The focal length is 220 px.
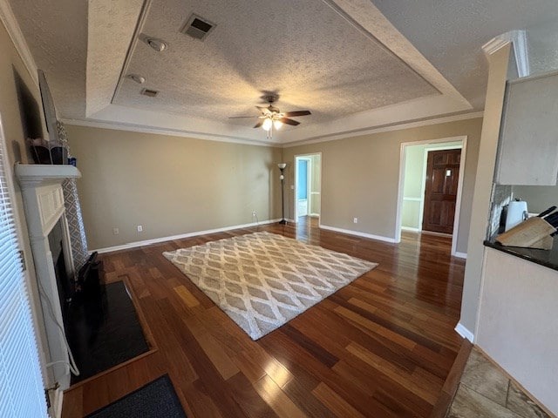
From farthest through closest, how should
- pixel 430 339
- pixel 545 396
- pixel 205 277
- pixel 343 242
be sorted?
pixel 343 242 > pixel 205 277 > pixel 430 339 > pixel 545 396

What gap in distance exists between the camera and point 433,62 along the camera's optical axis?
1.92m

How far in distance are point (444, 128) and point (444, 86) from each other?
1466 mm

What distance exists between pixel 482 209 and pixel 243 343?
222 centimetres

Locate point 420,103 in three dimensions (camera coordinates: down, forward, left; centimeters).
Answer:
(-168, 351, -225)

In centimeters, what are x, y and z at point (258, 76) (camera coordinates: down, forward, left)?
(-156, 260, 24)

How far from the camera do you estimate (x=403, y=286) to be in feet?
9.01

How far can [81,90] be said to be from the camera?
8.38 ft

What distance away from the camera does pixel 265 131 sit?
5426mm

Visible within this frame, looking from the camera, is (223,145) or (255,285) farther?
(223,145)

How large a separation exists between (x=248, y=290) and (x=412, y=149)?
5219mm

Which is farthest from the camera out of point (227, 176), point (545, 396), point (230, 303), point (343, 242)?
point (227, 176)

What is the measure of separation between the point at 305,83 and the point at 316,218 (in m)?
4.88

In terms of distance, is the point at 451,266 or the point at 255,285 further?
the point at 451,266

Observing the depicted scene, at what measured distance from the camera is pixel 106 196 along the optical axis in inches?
156

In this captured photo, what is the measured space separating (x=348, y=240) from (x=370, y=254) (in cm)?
87

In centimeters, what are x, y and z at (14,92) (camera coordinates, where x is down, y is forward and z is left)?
(-73, 139, 166)

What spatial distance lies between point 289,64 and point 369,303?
2684 millimetres

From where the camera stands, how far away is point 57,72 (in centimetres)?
213

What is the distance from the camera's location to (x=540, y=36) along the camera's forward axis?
5.16 feet

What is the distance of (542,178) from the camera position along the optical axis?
154cm

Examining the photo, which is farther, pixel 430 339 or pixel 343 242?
pixel 343 242

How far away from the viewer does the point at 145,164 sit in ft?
14.0
